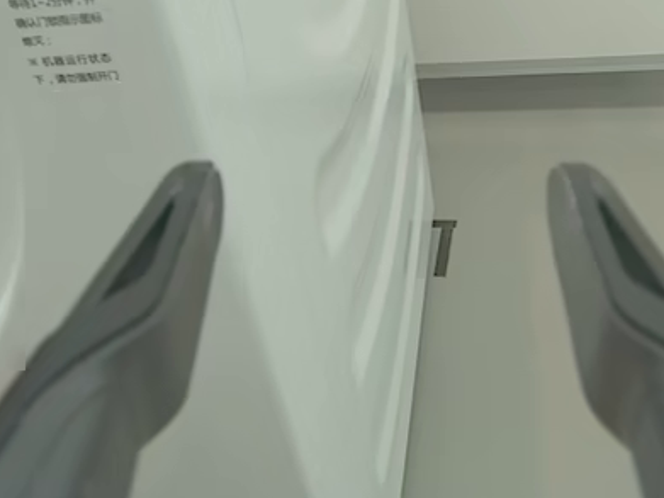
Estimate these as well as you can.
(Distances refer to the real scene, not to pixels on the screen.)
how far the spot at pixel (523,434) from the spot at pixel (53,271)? Around 17.1 inches.
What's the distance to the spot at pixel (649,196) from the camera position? About 32.3 inches from the camera.
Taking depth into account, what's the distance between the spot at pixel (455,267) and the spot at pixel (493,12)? About 11.2 inches, straight-line.
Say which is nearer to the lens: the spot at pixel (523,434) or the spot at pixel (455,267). It's the spot at pixel (523,434).
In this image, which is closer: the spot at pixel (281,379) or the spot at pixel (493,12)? The spot at pixel (281,379) is in front.
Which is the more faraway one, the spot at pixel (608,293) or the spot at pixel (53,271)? the spot at pixel (53,271)
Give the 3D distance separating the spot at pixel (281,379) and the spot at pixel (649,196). Roughly 23.3 inches in a straight line.
